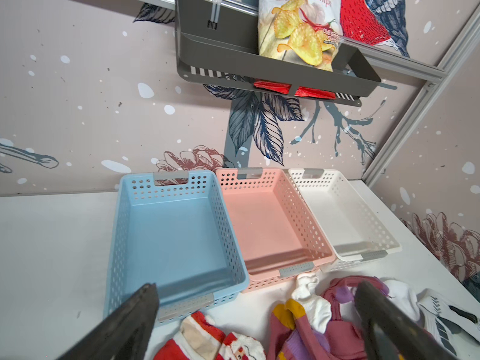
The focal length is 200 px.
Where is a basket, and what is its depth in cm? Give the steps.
Position in the image: (174, 244)
Edges: (172, 172), (176, 318)
Size in the image = sqrt((176 - 172)^2 + (318 - 172)^2) = 146 px
True size ≈ 29.9 cm
Distance = focal length * true size / size in the image = 200 * 29.9 / 146 = 41.0 cm
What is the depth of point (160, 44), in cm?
41.0
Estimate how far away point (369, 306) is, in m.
0.085
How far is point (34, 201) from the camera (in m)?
0.445
